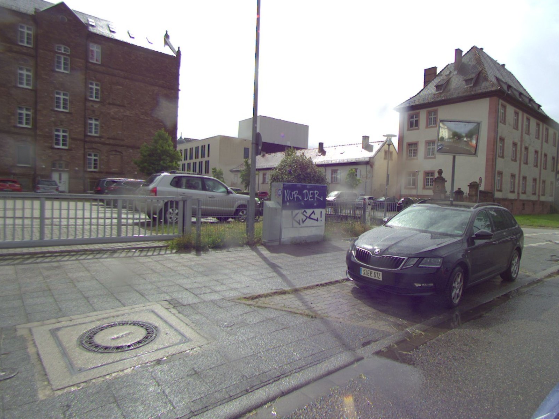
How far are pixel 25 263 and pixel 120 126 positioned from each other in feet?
128

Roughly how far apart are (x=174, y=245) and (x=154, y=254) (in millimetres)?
741

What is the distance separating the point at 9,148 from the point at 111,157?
9043 mm

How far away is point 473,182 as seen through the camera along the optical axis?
30344mm

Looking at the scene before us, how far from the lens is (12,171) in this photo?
117 feet

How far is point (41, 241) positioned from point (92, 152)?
37493 mm

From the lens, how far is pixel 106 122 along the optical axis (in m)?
40.2

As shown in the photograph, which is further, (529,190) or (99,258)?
(529,190)

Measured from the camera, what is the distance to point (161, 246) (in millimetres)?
8086

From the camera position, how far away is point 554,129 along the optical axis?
4400 cm

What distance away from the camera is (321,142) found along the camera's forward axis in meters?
55.3

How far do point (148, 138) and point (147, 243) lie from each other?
1496 inches

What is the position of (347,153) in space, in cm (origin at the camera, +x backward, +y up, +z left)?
(-4930, 773, -979)

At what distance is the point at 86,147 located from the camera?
129 feet

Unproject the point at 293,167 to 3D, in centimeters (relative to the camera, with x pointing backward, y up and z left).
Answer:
(-1287, 152, -53)

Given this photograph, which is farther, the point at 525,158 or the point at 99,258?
the point at 525,158

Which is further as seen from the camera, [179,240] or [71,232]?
[71,232]

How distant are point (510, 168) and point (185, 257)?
3828cm

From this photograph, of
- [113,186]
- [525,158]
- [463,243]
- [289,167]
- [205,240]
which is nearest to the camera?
[463,243]

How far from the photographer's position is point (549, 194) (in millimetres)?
43732

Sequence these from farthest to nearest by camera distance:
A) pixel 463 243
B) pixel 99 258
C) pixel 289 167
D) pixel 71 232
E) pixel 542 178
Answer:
1. pixel 542 178
2. pixel 289 167
3. pixel 71 232
4. pixel 99 258
5. pixel 463 243

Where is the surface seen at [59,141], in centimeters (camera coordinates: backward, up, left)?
(-3741, 681, 2295)

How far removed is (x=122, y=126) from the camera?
41.2 meters
